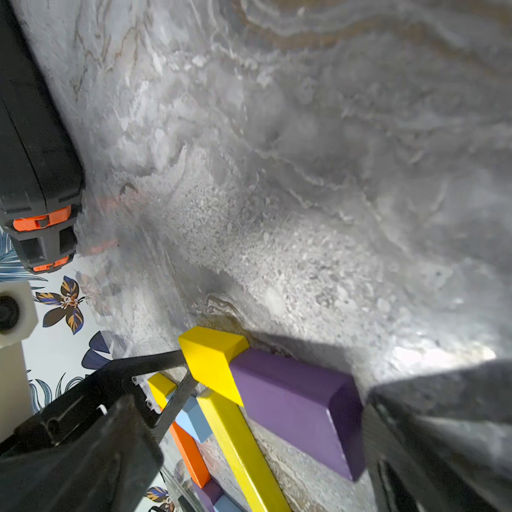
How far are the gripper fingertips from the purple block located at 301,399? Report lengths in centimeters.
1.8
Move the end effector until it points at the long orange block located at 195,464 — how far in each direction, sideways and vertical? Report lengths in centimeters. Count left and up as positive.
(6.5, -25.4)
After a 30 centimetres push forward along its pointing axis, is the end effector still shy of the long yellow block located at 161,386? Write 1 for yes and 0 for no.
0
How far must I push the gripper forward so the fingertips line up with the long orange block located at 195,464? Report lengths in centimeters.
12.4
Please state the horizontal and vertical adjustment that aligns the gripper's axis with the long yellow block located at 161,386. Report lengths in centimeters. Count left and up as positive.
(9.9, -17.0)
